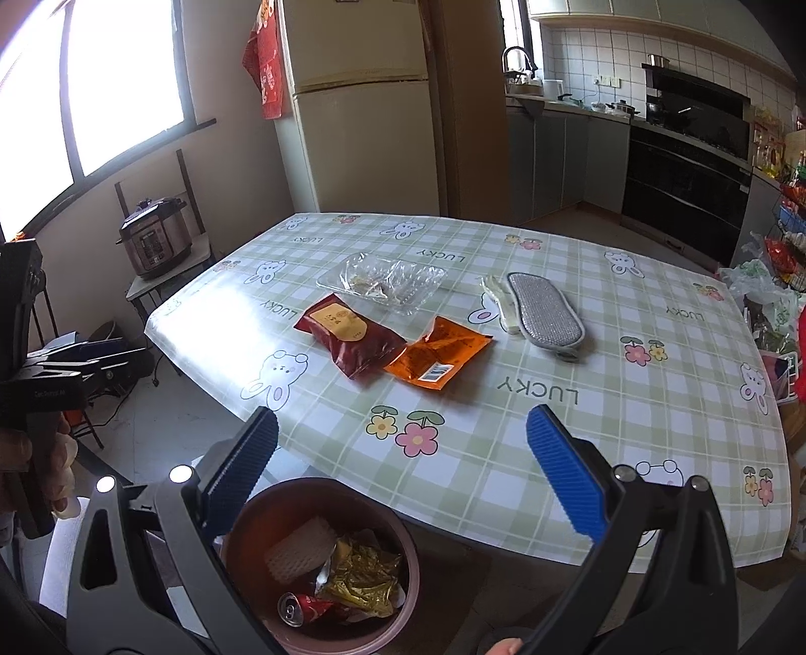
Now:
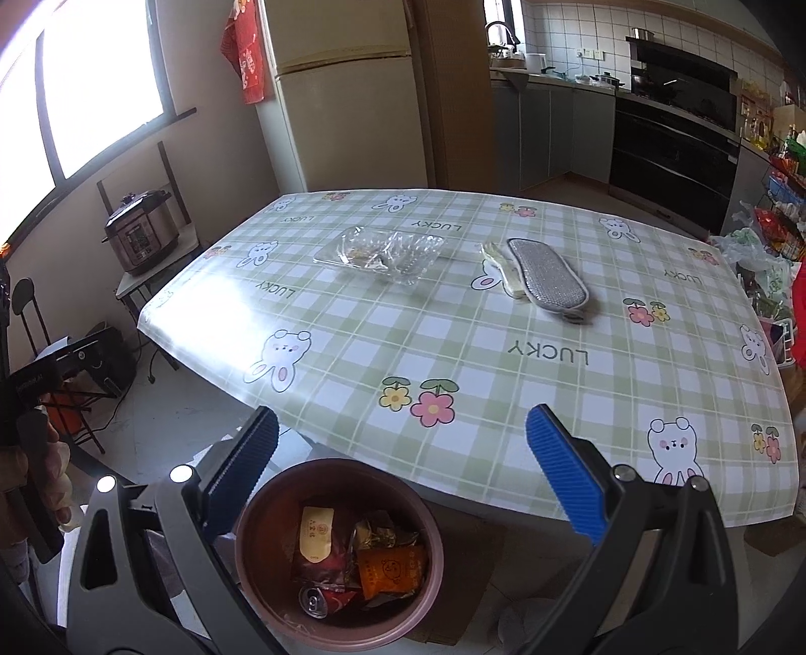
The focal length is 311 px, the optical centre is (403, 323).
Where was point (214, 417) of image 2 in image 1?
[212, 425]
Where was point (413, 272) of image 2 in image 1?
[412, 303]
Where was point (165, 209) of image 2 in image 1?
[180, 218]
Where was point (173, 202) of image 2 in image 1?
[188, 211]
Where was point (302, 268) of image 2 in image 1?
[306, 291]
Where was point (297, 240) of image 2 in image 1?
[305, 261]
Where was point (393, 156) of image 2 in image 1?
[406, 180]
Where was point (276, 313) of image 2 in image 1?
[277, 333]
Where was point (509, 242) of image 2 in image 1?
[509, 276]
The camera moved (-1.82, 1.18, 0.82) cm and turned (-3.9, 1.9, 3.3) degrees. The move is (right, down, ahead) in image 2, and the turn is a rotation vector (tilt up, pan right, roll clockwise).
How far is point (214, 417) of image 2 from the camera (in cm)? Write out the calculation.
Match in image 1: (212, 425)
Lens distortion: too large to triangulate
Depth ≈ 87.8 cm
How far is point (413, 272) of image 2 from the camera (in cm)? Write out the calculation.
Match in image 1: (412, 303)
Lens distortion: small
With the camera's turn undone = (412, 303) rotated by (3.9, -1.9, -3.3) degrees = (400, 281)
Shift in x = 400 - 413 = -13 px
Pixels from centre = 400 - 403 = -3 px
Depth = (focal length · move right - pixels from centre · move ahead) / shift = (311 · (-1.82) - (-3) · 0.82) / (-13) = (-566.02 - (-2.46)) / (-13) = -563.56 / (-13) = 43.4 cm
